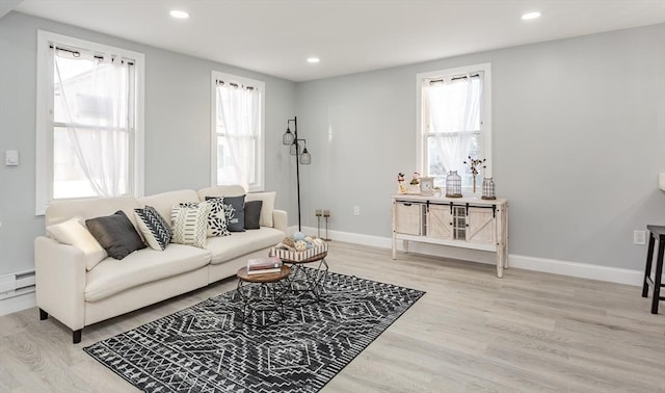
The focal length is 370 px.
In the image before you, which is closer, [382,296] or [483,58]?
[382,296]

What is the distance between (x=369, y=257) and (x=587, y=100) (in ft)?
9.85

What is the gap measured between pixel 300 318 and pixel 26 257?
8.26 ft

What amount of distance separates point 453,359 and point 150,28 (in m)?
3.87

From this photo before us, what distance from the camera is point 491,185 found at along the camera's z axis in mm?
4195

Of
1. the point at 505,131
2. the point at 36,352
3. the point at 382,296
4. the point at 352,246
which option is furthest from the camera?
the point at 352,246

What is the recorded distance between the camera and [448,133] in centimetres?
469

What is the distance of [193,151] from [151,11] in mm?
1742

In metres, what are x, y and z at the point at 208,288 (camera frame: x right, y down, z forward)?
(-1.24, 0.92, 3.67)

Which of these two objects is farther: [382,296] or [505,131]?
[505,131]

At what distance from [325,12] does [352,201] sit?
9.66ft

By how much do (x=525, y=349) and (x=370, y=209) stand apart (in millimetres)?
3178

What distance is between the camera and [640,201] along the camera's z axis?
3.64 meters

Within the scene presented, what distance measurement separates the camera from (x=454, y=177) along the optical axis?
446 cm

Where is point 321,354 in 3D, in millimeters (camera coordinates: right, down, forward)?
(-71, 1024, 2383)

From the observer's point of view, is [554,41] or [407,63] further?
[407,63]

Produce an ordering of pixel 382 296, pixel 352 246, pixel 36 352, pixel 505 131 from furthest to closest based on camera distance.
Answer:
pixel 352 246
pixel 505 131
pixel 382 296
pixel 36 352

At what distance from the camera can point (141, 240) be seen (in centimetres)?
330

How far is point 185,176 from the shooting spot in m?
4.48

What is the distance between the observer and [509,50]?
13.9 ft

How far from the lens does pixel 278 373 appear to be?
216cm

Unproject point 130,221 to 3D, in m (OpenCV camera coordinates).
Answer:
(-1.80, 0.23, 3.26)

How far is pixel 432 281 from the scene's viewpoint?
12.7 feet
